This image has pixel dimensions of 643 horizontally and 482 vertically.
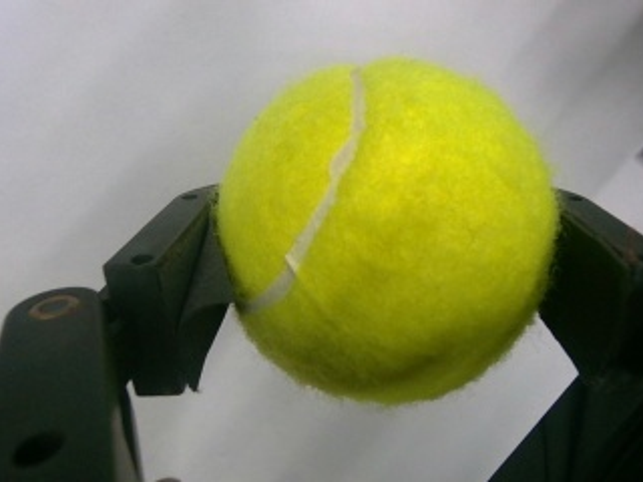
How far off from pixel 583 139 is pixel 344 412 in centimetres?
16.7

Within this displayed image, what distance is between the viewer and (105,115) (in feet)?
0.573

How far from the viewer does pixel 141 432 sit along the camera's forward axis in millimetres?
194

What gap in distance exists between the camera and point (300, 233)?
0.245 feet

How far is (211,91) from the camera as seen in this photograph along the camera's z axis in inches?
6.94

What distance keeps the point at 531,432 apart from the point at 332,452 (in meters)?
0.103

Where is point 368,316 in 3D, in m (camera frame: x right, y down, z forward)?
(0.008, 0.012, 0.071)

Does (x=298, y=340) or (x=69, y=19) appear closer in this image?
(x=298, y=340)

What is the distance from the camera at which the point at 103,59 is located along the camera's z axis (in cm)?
17.2

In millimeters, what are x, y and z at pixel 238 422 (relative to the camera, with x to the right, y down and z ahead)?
(-36, 81, 197)

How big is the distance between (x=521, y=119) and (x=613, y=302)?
0.449 ft

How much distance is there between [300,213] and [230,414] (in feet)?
0.492

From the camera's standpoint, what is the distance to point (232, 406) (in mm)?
195

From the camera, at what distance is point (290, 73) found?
0.177 meters

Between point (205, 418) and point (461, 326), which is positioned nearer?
point (461, 326)

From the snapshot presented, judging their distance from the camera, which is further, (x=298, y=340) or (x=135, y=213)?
(x=135, y=213)

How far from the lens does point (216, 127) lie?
0.178 m
